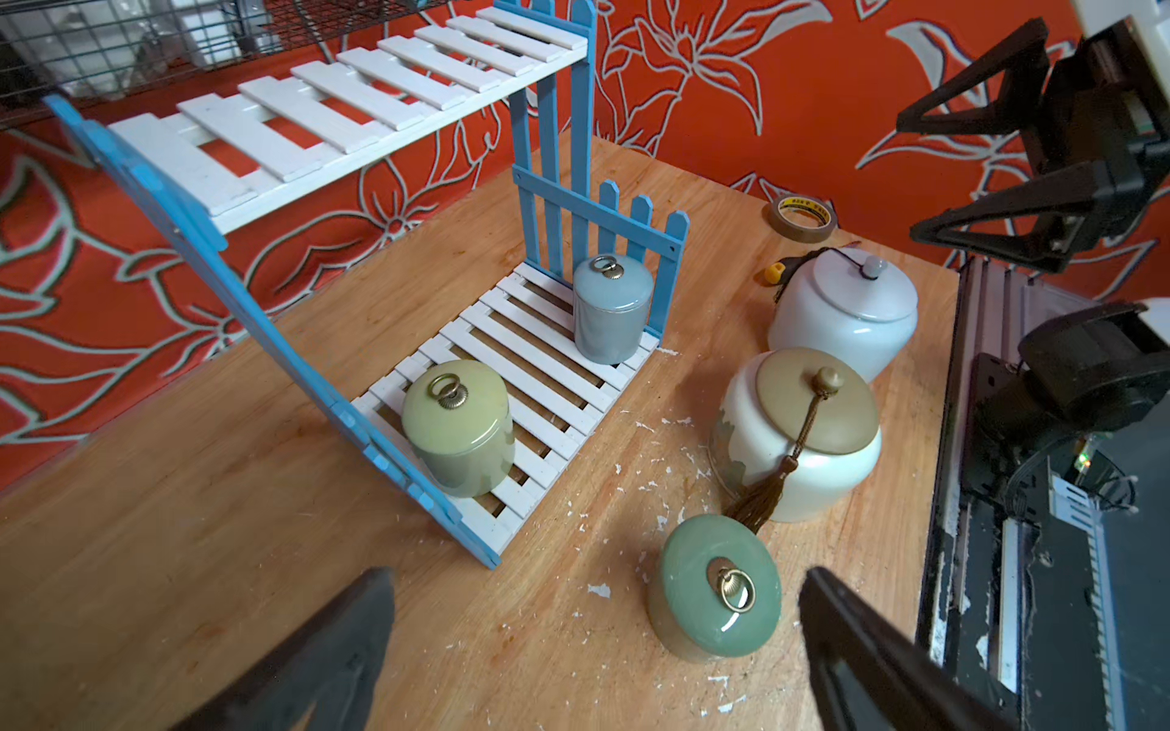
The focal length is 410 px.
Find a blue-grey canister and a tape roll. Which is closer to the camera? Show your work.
Blue-grey canister: at (611, 278), depth ≈ 39.9 cm
Tape roll: at (810, 234), depth ≈ 62.9 cm
Depths: 39.9 < 62.9
Closer to the camera: blue-grey canister
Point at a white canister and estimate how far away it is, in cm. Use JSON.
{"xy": [847, 310], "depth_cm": 39.2}
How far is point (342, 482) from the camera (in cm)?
38.3
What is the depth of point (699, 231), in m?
0.637
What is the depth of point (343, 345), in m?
0.477
